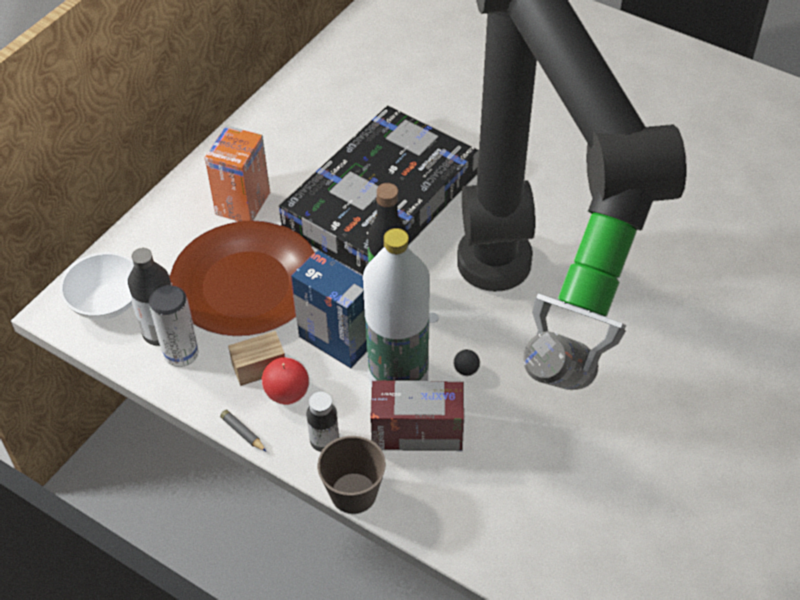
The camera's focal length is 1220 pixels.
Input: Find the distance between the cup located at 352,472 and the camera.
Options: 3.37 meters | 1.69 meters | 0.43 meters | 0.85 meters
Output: 1.69 meters
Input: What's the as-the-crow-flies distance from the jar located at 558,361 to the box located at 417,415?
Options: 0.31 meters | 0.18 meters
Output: 0.31 meters
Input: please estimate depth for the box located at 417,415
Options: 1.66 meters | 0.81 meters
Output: 1.66 meters
